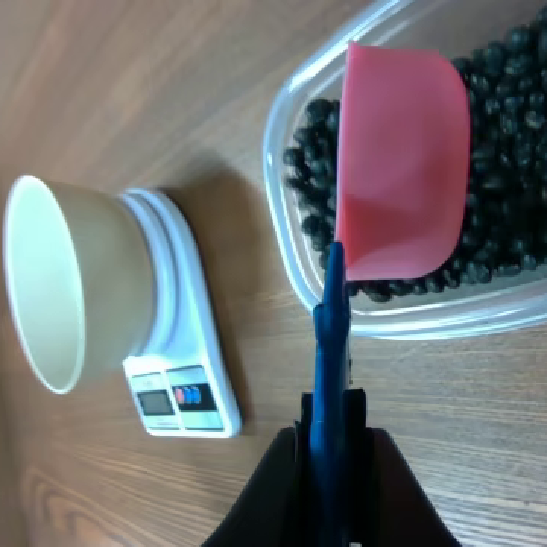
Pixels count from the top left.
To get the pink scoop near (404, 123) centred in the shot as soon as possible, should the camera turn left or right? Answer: right
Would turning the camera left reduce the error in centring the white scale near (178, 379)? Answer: yes
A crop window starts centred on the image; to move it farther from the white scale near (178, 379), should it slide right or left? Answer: right
